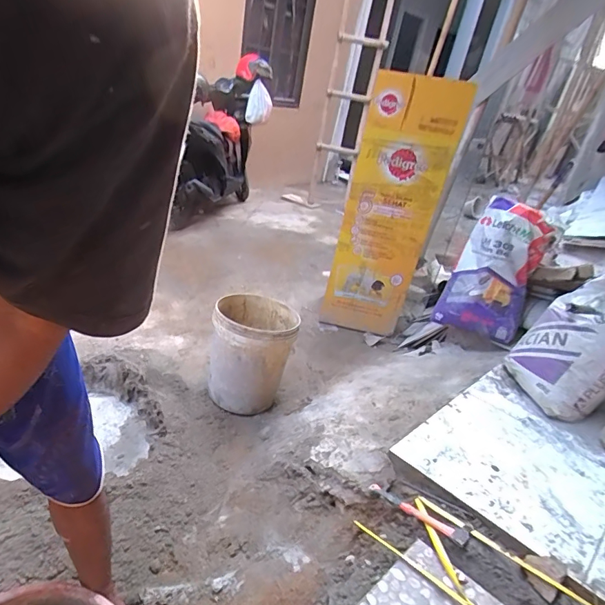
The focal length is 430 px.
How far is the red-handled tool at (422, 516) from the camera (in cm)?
113.4
